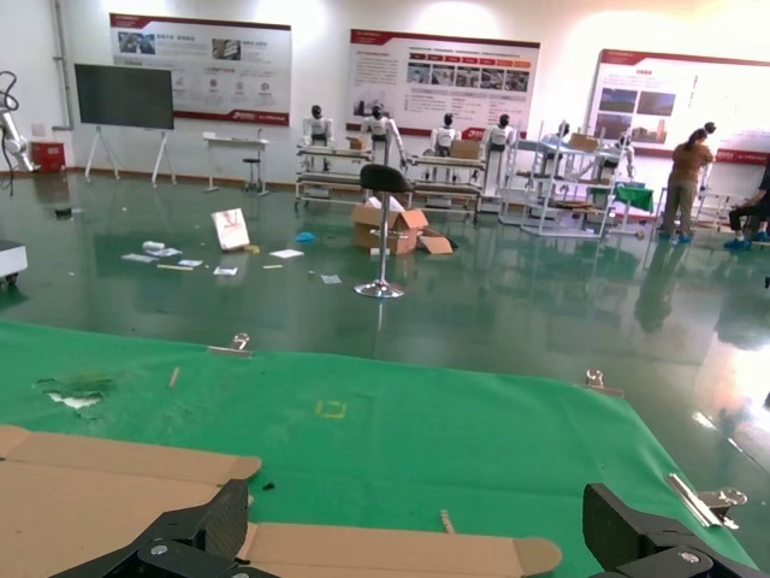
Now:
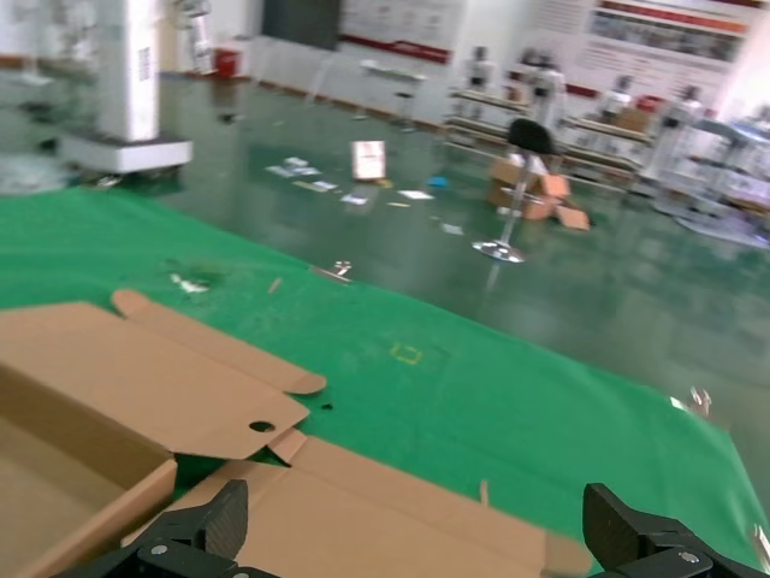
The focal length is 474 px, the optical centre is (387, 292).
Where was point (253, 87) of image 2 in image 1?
[86, 177]
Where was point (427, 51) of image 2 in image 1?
[265, 116]
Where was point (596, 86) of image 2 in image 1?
[425, 125]
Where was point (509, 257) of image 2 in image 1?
[390, 293]
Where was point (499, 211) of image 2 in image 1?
[371, 252]
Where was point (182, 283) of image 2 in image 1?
[65, 401]
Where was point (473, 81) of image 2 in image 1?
[315, 137]
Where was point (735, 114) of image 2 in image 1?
[542, 133]
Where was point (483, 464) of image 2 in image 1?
[437, 494]
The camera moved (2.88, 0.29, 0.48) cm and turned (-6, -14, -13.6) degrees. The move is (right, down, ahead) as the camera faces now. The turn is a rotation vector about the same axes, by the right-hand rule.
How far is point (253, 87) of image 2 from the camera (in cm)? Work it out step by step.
Match in image 1: (86, 177)
Lens distortion: small
Without the rotation = (86, 177) rotated by (6, 14, 13.6) degrees = (258, 88)
Shift in x = 258 - 253 = 5 px, too small to triangulate
Depth ≈ 708.4 cm
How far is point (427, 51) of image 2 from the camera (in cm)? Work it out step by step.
Match in image 1: (265, 116)
Lens distortion: small
Without the rotation = (265, 116) rotated by (6, 14, 13.6) degrees = (431, 51)
Shift in x = 431 - 427 = 4 px, too small to triangulate
Depth ≈ 579.0 cm
